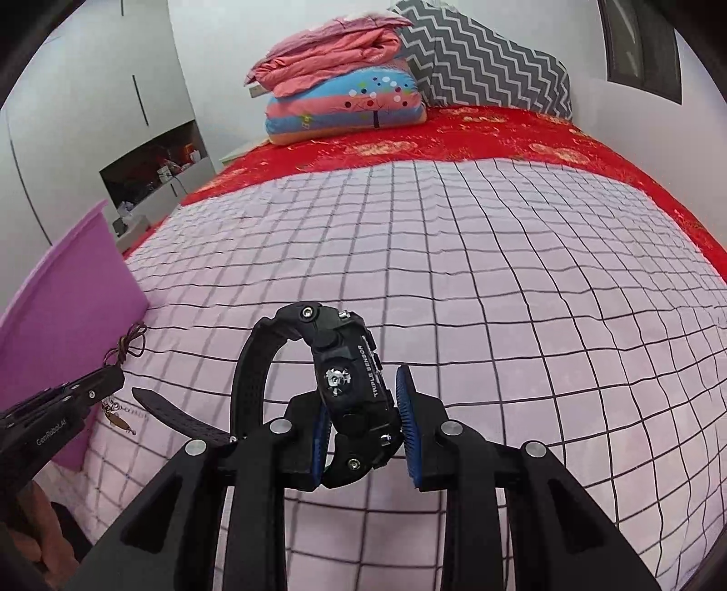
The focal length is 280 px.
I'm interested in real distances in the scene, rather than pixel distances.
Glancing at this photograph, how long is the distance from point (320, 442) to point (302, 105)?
112.4 cm

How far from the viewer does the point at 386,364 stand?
8.84 inches

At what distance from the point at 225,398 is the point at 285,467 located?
0.196 metres

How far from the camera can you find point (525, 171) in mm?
485

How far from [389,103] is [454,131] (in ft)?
0.841

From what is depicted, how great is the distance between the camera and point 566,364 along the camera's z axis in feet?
0.620

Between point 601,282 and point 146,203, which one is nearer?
point 601,282

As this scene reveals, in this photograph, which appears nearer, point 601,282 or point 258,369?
point 258,369

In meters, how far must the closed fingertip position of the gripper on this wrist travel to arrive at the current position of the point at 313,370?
0.115

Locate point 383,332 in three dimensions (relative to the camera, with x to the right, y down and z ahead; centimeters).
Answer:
(1.7, 2.0, 25.0)

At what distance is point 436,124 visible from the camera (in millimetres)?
926

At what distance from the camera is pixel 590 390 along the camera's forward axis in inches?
6.58

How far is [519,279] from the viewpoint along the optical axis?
267 mm

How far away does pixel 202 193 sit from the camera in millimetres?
752

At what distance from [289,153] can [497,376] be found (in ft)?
3.274

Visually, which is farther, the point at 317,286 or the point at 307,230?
the point at 307,230

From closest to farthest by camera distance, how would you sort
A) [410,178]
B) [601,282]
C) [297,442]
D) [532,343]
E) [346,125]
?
[297,442] → [532,343] → [601,282] → [410,178] → [346,125]

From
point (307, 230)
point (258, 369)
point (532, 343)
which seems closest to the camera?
point (258, 369)

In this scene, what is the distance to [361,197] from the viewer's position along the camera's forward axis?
0.461 meters

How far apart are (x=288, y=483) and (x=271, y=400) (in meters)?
0.168

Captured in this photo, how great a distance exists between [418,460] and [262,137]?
231.5cm

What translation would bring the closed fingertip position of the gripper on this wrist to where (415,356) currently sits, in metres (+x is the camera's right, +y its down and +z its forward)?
(0.040, 0.002, 0.098)

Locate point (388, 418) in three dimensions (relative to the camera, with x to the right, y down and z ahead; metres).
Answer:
(0.007, 0.032, 0.078)

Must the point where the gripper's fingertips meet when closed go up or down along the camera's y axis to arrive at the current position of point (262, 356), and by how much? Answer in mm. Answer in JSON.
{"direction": "up", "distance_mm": 19}

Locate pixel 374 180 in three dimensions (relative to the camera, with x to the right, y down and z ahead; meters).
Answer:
(0.019, -0.255, 0.511)

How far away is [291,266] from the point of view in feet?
1.127

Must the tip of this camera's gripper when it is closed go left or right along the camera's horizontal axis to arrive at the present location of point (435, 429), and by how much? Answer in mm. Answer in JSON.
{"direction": "right", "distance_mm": 20}
